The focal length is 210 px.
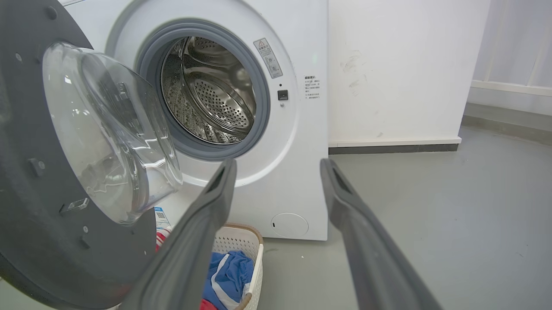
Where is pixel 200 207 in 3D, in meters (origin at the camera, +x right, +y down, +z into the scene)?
(-0.028, 0.021, 0.083)

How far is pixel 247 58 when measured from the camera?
0.45 metres

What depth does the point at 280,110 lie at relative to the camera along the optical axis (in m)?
0.49

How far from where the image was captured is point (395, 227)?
0.70 metres

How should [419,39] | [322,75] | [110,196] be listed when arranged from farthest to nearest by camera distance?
[419,39]
[322,75]
[110,196]

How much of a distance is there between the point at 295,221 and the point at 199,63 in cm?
70.1

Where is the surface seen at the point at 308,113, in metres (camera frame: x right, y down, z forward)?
(0.076, -0.087, 0.463)

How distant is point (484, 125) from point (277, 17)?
56.99 inches

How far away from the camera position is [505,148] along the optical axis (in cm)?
99.3

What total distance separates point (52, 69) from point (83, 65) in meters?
0.04

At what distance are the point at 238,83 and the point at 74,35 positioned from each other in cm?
58.4

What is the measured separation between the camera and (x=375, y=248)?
6.5 centimetres

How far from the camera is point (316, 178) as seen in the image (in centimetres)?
54.6

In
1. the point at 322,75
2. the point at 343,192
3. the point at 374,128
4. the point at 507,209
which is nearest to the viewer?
the point at 343,192

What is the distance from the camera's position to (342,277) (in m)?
0.58

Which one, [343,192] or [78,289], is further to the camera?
[78,289]

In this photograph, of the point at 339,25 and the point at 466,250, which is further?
the point at 339,25

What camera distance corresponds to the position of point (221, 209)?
9.0cm

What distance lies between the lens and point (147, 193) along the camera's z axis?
30.0 centimetres

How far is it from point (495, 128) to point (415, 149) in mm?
551

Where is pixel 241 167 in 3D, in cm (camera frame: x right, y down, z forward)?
(-8.9, 3.8, 58.7)

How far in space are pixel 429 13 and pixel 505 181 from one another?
2.394ft
